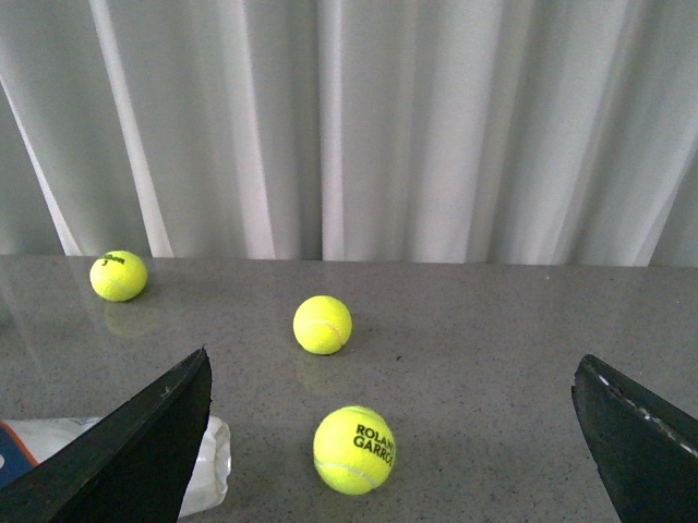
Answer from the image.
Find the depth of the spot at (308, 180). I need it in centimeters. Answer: Approx. 67.8 cm.
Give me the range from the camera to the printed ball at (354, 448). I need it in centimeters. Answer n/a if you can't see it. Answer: Approx. 33.0 cm.
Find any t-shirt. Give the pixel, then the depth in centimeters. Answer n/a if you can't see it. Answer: n/a
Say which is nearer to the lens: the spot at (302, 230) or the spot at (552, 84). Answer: The spot at (552, 84).
